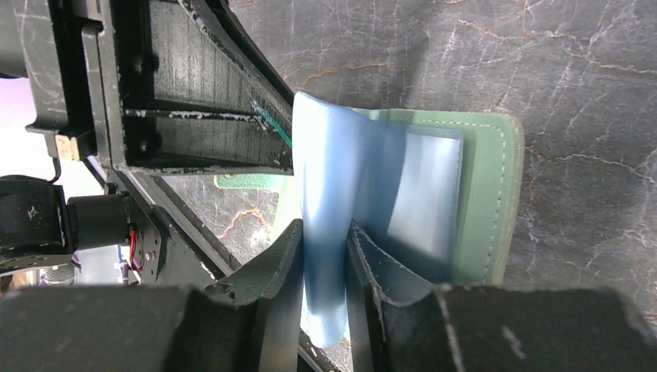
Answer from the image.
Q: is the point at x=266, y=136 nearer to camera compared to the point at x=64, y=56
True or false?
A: false
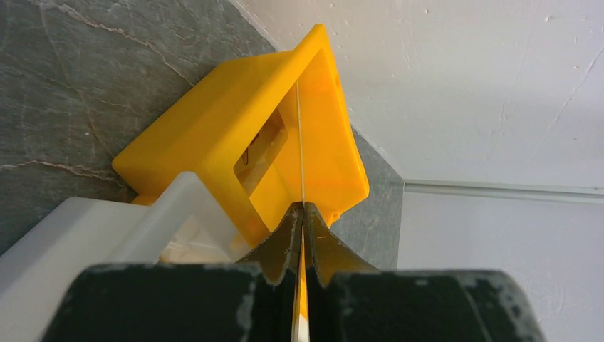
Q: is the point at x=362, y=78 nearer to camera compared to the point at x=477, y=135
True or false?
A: true
